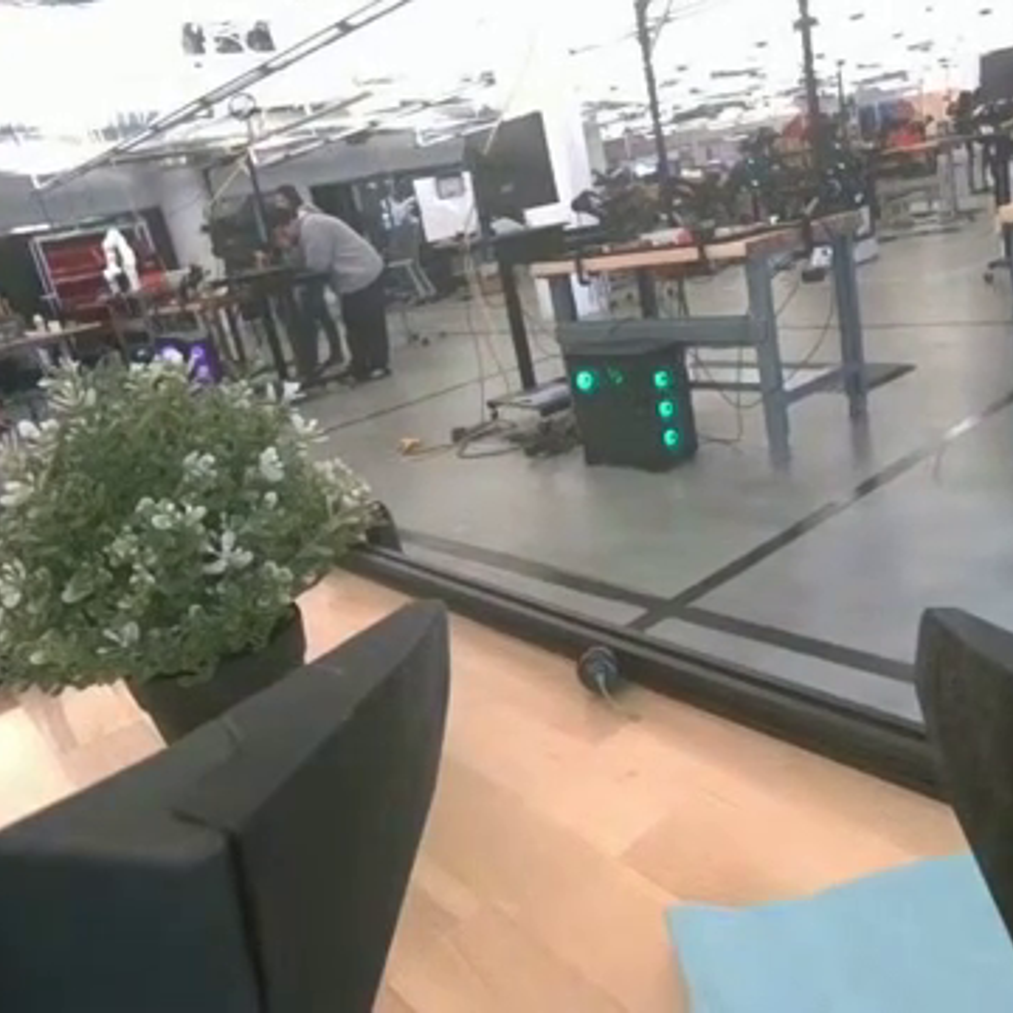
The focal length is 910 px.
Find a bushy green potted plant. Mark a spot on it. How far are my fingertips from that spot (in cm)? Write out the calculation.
Where the fingertips would meet: at (695, 660), depth ≈ 10.9 cm
Bushy green potted plant: at (175, 516), depth ≈ 36.7 cm
Ahead = object depth - fingertip depth = 36.7 - 10.9 = 25.8 cm
Right of the fingertips ≈ -18.5 cm
Down from the fingertips ≈ -1.4 cm
Straight-line distance = √(ahead² + right² + down²) = √(25.8² + (-18.5)² + (-1.4)²) = 31.8 cm
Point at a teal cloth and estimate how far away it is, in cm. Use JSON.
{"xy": [887, 944], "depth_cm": 28.8}
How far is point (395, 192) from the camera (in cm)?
395.4
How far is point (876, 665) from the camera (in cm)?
196.3
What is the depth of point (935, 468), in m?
2.909
